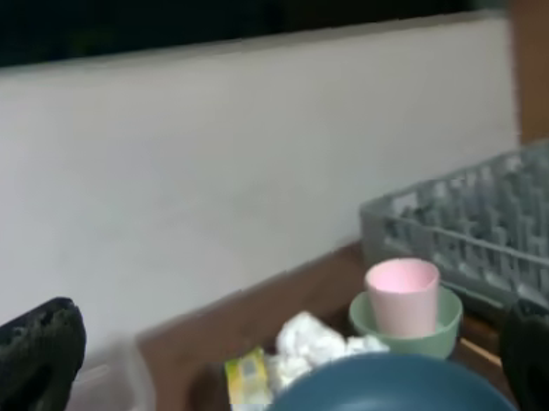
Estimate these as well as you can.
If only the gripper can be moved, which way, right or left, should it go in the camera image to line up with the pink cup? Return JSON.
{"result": "right"}
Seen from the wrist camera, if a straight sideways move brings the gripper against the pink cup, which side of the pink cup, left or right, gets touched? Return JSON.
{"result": "left"}
